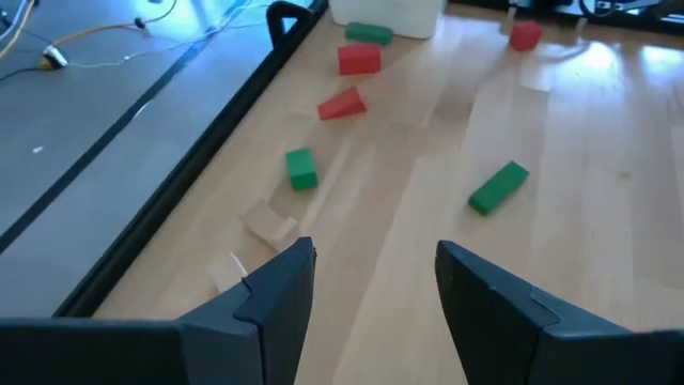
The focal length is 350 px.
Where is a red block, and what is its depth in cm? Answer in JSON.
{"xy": [359, 57], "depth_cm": 50.7}
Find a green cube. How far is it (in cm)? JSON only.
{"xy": [300, 156], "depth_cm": 42.0}
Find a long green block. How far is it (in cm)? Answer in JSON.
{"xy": [502, 185], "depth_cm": 38.4}
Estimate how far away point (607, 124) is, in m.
0.443
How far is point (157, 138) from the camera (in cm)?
168.1
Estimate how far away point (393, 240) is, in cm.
36.6
